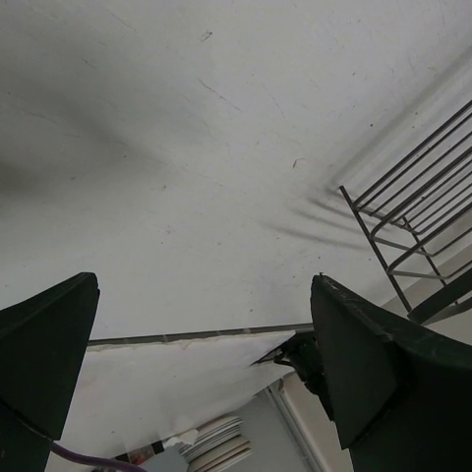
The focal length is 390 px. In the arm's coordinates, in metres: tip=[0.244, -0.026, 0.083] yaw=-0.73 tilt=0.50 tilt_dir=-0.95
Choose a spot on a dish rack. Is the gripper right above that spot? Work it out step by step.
Dish rack: at (464, 187)
Going straight down, the gripper lands at: (133, 162)
Error right in the picture ≈ 0.372 m
Error up in the picture ≈ -0.213 m
Picture right, in the arm's axes = (cos(yaw), sin(yaw)) = (cos(-0.73), sin(-0.73)) = (0.745, -0.667)
Picture up, in the arm's axes = (-sin(yaw), cos(yaw)) = (0.667, 0.745)
Move = error right · picture right + error up · picture up = 0.372 · (0.745, -0.667) + (-0.213) · (0.667, 0.745) = (0.135, -0.407) m
New position = tip + move = (0.244, -0.026) + (0.135, -0.407) = (0.379, -0.433) m
Distance to move = √(0.135² + (-0.407)²) = 0.429 m
Lined up (within 0.02 m)? 0.429 ≥ 0.02, so no
